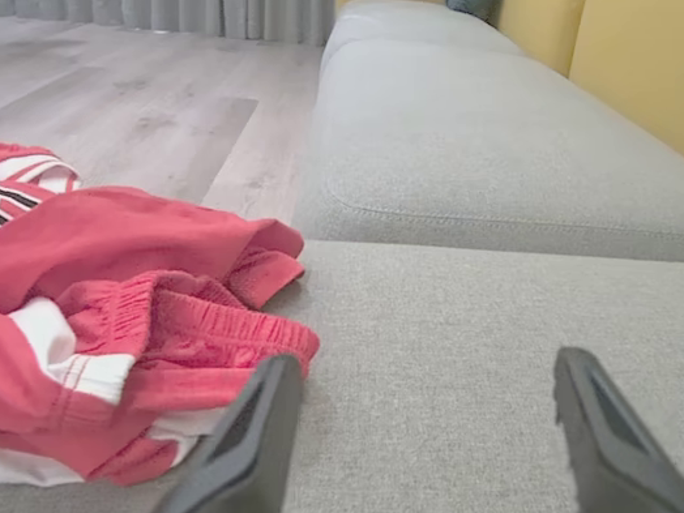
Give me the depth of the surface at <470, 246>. Roughly 26.2 in.
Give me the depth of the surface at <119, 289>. Roughly 11.1 in.
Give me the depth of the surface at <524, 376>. Roughly 12.6 in.
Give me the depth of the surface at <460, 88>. Roughly 42.3 in.
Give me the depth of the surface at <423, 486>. Roughly 10.1 in.
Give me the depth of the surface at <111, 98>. Roughly 91.2 in.
